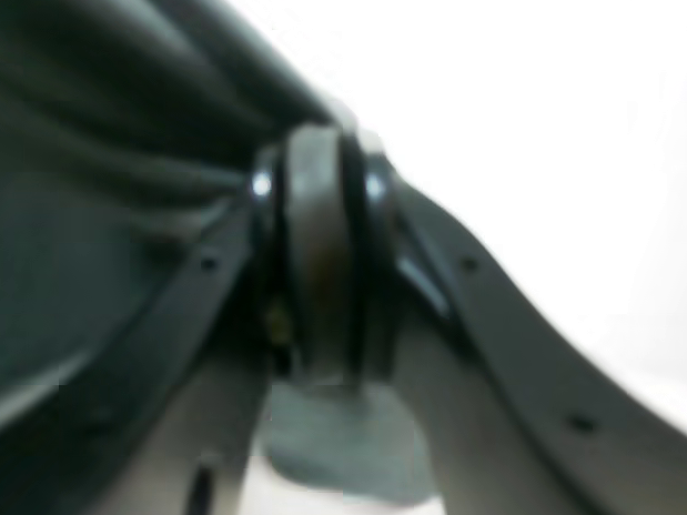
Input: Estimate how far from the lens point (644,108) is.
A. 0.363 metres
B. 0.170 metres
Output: A
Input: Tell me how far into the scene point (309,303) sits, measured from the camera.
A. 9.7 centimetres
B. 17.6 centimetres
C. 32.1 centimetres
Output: A
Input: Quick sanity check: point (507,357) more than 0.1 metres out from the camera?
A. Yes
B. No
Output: B
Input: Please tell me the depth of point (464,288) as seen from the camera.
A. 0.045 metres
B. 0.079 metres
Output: B
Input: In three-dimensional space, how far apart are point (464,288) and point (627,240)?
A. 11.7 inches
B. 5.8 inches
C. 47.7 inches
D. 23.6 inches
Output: A
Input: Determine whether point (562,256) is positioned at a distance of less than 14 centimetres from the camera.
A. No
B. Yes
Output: A
